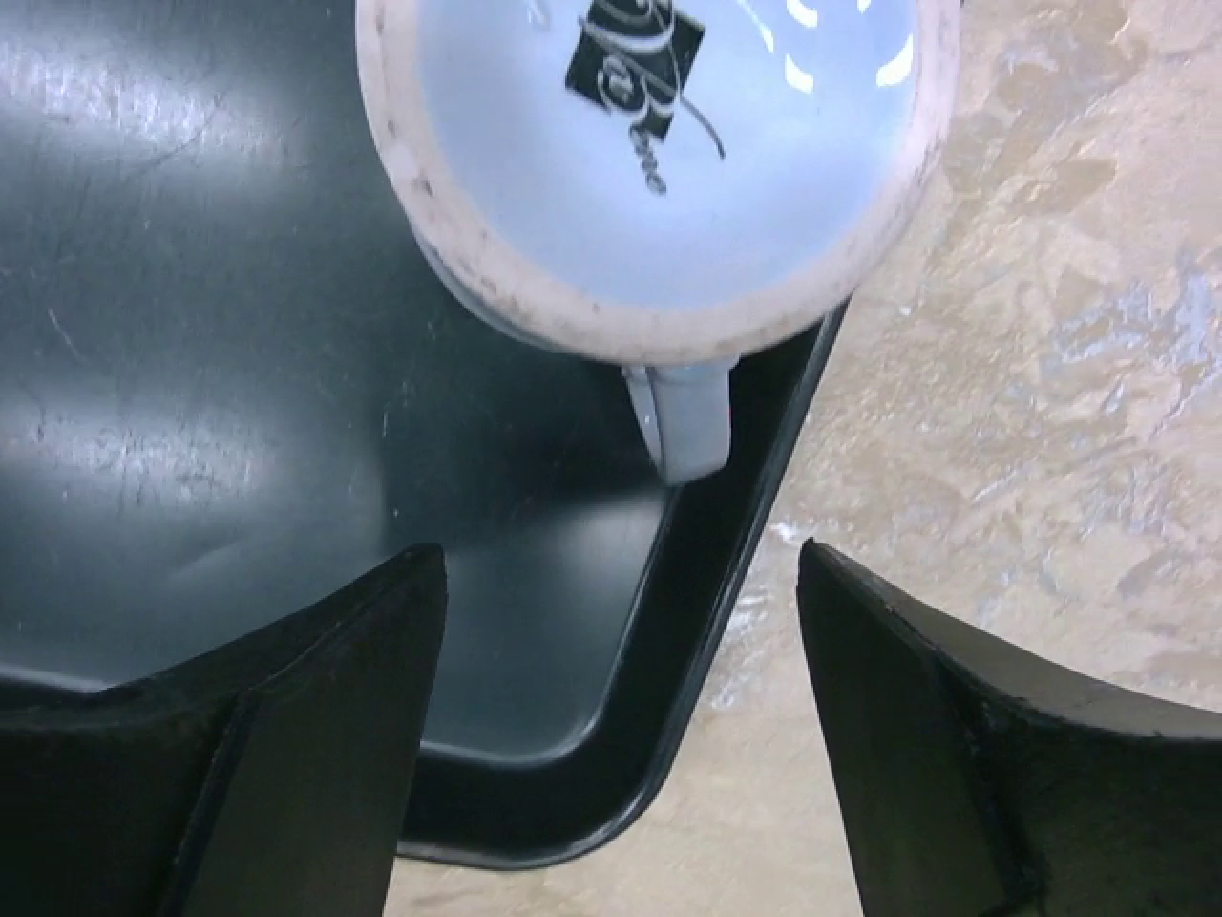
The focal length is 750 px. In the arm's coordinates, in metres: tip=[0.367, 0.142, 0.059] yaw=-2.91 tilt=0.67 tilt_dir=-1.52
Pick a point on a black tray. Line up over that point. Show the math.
Black tray: at (193, 383)
Spot straight below the gripper: (596, 502)
Gap right in the image ≈ -0.093 m
Gap up in the image ≈ 0.032 m
Image right, in the arm's axes = (cos(yaw), sin(yaw)) = (cos(-2.91), sin(-2.91)) = (-0.973, -0.230)
Image up, in the arm's axes = (-sin(yaw), cos(yaw)) = (0.230, -0.973)
Move = gap right · image right + gap up · image up = -0.093 · (-0.973, -0.230) + 0.032 · (0.230, -0.973) = (0.098, -0.010) m
Target = tip + move = (0.367, 0.142) + (0.098, -0.010) = (0.465, 0.132) m
Distance to move = √(0.098² + (-0.010)²) = 0.099 m
Lined up to begin with (within 0.02 m)? 0.099 ≥ 0.02, so no
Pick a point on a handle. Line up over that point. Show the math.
Handle: at (682, 409)
Spot straight below the gripper: (596, 502)
Gap right in the image ≈ 0.009 m
Gap up in the image ≈ 0.033 m
Image right, in the arm's axes = (cos(yaw), sin(yaw)) = (cos(-2.91), sin(-2.91)) = (-0.973, -0.230)
Image up, in the arm's axes = (-sin(yaw), cos(yaw)) = (0.230, -0.973)
Move = gap right · image right + gap up · image up = 0.009 · (-0.973, -0.230) + 0.033 · (0.230, -0.973) = (-0.001, -0.034) m
Target = tip + move = (0.367, 0.142) + (-0.001, -0.034) = (0.366, 0.108) m
Distance to move = √((-0.001)² + (-0.034)²) = 0.034 m
Lined up to begin with (within 0.02 m)? 0.034 ≥ 0.02, so no
